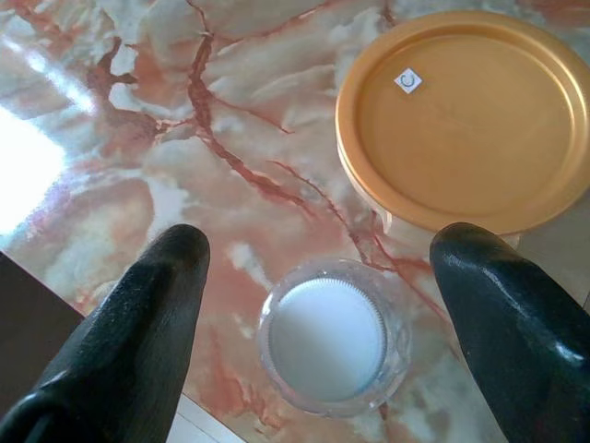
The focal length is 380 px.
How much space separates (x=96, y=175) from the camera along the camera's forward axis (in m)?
0.28

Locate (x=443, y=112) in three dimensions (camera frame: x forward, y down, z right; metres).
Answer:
(0.200, -0.057, 0.079)

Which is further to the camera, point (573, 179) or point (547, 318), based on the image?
point (573, 179)

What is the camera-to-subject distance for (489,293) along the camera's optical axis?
0.07 m

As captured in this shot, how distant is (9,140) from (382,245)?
0.30m

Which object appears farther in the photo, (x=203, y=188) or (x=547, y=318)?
(x=203, y=188)

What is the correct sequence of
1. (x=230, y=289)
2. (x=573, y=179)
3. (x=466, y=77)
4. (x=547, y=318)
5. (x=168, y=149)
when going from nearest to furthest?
(x=547, y=318) < (x=573, y=179) < (x=466, y=77) < (x=230, y=289) < (x=168, y=149)

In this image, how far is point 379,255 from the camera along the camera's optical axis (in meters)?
0.23

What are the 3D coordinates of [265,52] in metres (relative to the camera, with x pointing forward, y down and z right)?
(0.292, -0.130, -0.025)

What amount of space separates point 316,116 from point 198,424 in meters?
0.21

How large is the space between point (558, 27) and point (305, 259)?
24.3 centimetres

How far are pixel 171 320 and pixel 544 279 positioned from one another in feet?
0.23

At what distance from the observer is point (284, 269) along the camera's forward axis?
0.774 feet

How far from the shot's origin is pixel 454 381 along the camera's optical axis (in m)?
0.20

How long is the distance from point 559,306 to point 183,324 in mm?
71

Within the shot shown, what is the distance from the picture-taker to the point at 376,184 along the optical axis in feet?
0.60

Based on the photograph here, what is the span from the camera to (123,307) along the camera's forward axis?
2.46 inches

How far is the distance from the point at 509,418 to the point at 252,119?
24.3cm

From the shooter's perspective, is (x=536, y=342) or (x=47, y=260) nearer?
(x=536, y=342)

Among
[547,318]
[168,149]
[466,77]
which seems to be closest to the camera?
[547,318]

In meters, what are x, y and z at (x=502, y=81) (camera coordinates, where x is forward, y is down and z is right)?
(0.199, -0.074, 0.110)

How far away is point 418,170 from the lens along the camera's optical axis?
0.19 m

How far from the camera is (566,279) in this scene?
0.693 feet
